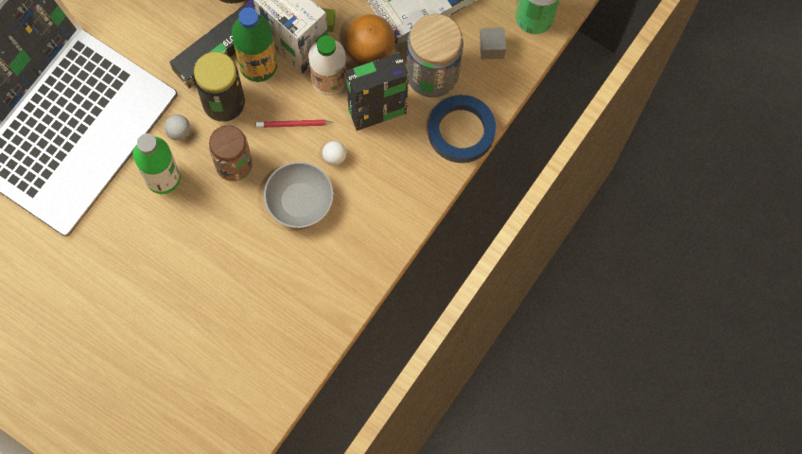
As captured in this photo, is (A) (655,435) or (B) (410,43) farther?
(A) (655,435)

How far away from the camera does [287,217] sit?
226.7 cm

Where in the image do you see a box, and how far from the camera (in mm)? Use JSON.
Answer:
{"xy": [294, 27], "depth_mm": 2207}

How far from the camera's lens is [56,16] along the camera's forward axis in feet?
7.490

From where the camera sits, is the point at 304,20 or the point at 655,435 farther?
the point at 655,435

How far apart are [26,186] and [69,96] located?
16.9cm

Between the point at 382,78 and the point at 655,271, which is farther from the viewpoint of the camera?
the point at 655,271

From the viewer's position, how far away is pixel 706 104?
3105 mm

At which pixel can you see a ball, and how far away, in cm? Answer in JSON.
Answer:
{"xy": [334, 152], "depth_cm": 226.7}

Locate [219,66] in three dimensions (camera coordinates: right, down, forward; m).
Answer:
(-0.286, -0.253, 2.197)

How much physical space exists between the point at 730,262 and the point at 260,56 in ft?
4.133

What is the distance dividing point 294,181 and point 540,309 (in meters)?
0.867

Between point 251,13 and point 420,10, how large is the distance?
0.323 m

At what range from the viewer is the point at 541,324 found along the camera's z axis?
9.705 ft

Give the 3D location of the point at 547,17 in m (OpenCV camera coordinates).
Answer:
(0.243, -0.348, 2.310)

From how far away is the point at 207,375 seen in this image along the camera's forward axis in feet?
7.217

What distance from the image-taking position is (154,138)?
6.984 feet

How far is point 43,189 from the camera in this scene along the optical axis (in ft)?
7.443

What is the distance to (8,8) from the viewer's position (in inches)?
86.01
